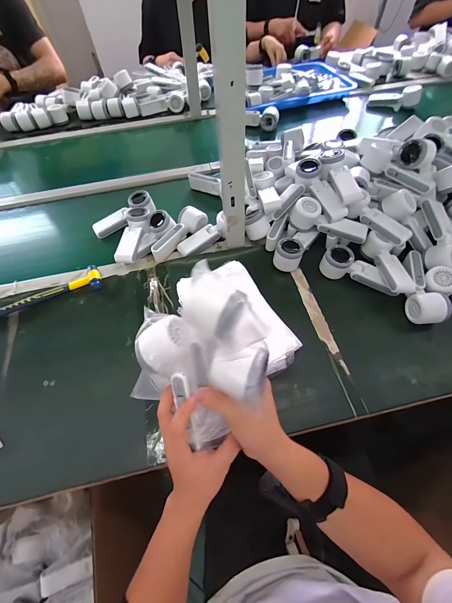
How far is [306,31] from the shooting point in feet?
4.01

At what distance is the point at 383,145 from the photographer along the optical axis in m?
0.64

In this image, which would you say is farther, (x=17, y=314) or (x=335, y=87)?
(x=335, y=87)

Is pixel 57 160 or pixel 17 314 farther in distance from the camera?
pixel 57 160

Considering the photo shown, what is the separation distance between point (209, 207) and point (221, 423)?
2.102ft

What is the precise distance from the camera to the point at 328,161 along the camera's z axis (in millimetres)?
631

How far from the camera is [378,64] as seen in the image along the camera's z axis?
1065mm

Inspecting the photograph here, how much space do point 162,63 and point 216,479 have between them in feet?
5.15

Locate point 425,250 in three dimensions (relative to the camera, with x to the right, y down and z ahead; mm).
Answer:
(429, -111, 596)

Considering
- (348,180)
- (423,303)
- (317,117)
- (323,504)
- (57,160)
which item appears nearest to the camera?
(323,504)

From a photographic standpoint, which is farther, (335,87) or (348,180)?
(335,87)

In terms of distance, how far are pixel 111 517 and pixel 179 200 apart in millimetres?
793

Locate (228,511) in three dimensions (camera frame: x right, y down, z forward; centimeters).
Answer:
(0.4, 42.7, 56.3)

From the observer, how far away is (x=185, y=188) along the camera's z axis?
2.678 ft

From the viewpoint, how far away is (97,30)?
1.76m

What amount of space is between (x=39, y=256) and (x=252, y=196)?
1771mm

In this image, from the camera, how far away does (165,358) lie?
30.7 cm

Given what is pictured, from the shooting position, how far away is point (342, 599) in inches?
13.02

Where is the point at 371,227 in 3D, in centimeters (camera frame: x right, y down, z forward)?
(31.8, -16.1, 60.3)

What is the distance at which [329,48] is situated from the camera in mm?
1232

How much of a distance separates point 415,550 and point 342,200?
0.56 metres

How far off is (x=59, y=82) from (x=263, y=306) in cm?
142.9

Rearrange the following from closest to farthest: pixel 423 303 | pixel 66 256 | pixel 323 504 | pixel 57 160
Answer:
pixel 323 504
pixel 423 303
pixel 57 160
pixel 66 256
